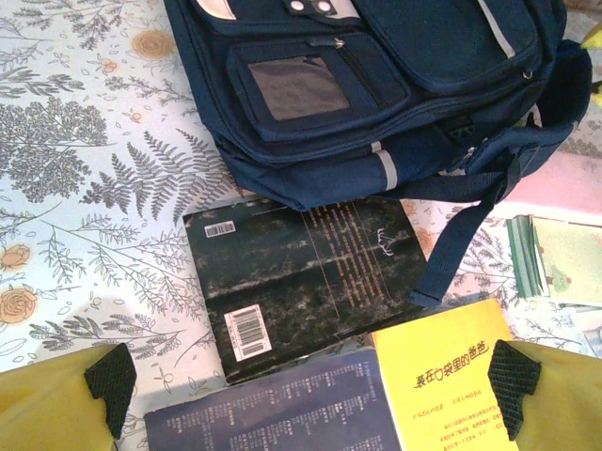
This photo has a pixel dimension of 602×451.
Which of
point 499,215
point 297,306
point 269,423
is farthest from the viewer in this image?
point 499,215

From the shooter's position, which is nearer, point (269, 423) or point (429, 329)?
point (269, 423)

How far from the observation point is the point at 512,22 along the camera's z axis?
15.13 inches

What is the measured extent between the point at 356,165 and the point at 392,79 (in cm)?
10.8

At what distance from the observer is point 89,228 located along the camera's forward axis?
1.017 ft

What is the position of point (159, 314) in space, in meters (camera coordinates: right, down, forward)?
(-0.119, 0.072, 0.299)

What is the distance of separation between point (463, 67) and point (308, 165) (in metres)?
0.201

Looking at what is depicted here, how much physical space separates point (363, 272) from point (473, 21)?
0.295 metres

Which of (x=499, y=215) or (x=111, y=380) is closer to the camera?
(x=111, y=380)

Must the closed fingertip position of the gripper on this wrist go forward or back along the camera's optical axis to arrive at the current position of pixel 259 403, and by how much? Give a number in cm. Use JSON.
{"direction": "forward", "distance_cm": 18.8}

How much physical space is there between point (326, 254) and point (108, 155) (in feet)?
0.725

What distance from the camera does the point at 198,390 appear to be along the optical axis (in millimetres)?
287

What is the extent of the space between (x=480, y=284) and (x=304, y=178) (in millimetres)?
218

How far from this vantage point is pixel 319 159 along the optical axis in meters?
0.328

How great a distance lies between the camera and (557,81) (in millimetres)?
403

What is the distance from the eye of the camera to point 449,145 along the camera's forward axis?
14.35 inches

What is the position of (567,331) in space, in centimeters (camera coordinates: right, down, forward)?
(27.8, 11.1, 38.2)

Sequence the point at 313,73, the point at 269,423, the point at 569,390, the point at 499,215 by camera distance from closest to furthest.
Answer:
the point at 569,390 < the point at 269,423 < the point at 313,73 < the point at 499,215

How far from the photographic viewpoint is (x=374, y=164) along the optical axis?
335 mm

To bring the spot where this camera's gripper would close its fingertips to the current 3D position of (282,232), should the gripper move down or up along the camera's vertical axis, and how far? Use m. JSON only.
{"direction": "up", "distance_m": 0.029}

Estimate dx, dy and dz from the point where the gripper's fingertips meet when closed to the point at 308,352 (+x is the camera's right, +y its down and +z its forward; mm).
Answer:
(1, 71, 209)

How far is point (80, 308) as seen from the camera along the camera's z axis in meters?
0.287

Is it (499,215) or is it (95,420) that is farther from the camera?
(499,215)

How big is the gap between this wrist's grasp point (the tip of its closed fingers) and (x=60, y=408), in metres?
0.054

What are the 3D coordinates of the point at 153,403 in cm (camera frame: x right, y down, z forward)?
(-11.5, 13.5, 27.7)

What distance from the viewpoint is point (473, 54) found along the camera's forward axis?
0.377 m

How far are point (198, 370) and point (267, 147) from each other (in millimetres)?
193
